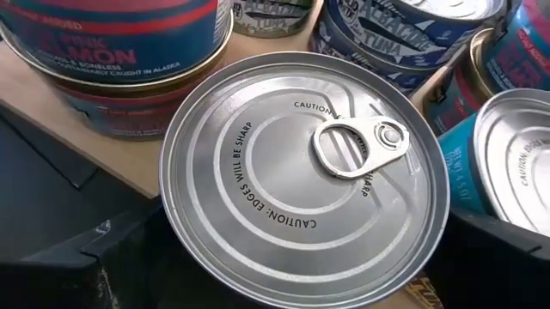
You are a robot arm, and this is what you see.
To be horizontally centred in the wrist-camera photo, does the blue-labelled tin at (516, 163) need to move right or left?
Answer:
left
Relative to the blue-labelled tin at (516, 163), where is the silver-lidded tin at (301, 181) along the camera's left/right, up/down and forward/back axes? [inches]
Answer:
3.0in to the left / 0.2in down / 0.6in back
